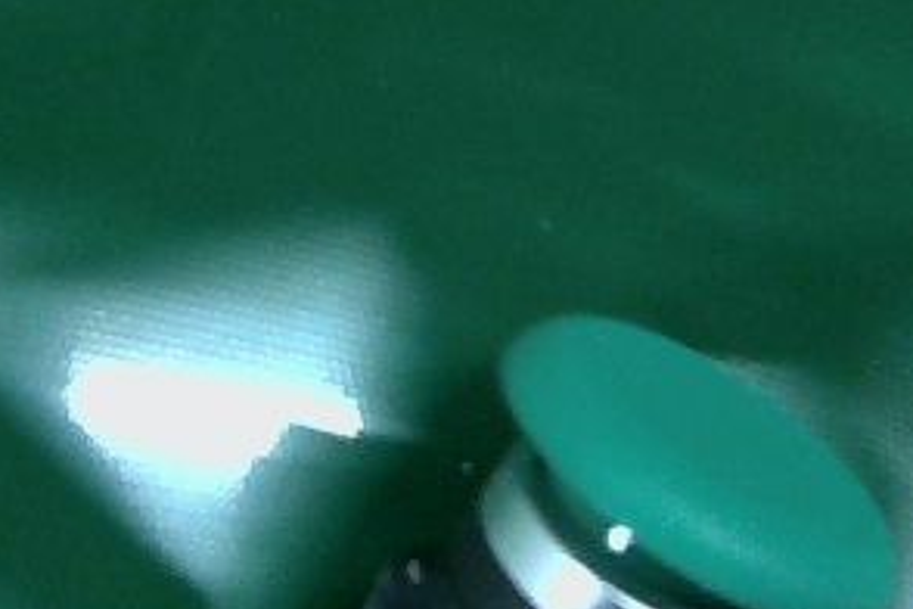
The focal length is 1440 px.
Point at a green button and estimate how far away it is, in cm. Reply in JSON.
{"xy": [644, 430], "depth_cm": 12.7}
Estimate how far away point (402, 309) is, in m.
0.139
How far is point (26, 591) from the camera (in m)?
0.143
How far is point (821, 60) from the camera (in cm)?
13.6
